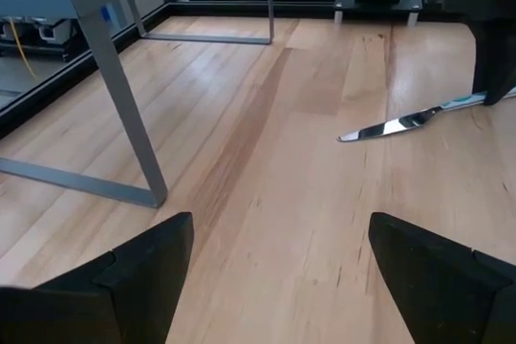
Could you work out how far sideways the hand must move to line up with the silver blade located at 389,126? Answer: right 0.113 m
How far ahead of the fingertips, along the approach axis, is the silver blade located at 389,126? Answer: 0.189 m
